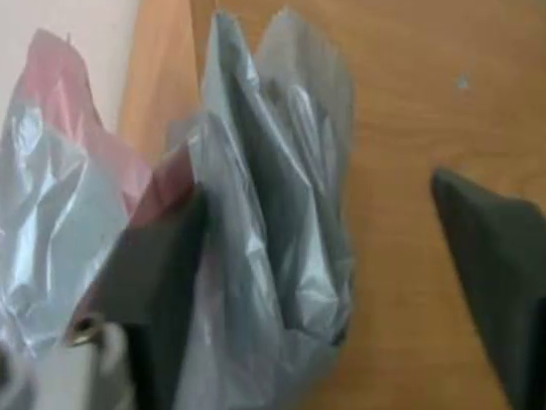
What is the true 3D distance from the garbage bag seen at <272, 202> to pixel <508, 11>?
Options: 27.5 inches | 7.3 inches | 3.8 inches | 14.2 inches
14.2 inches
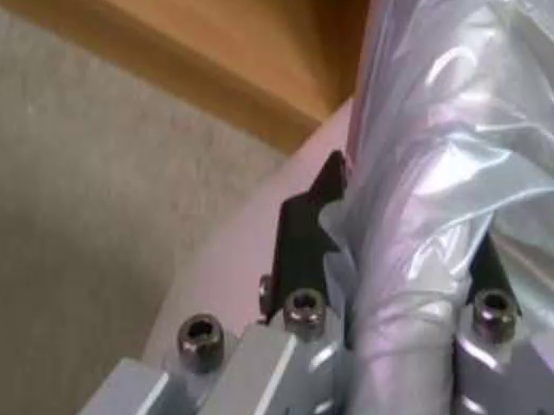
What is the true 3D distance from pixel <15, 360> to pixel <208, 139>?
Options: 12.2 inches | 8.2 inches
8.2 inches
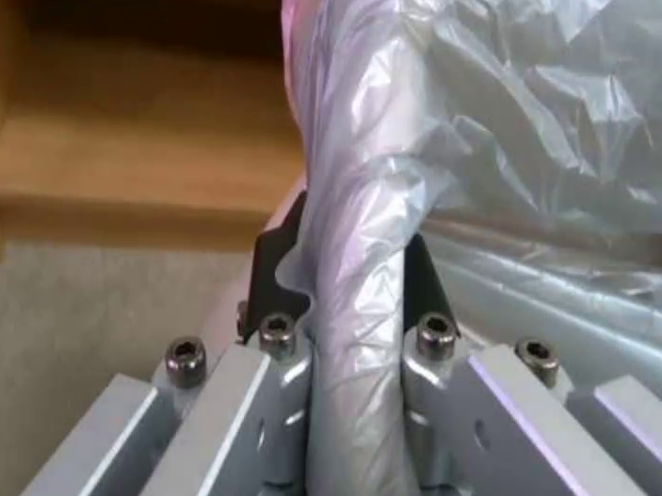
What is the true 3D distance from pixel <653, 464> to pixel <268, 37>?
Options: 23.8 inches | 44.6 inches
23.8 inches
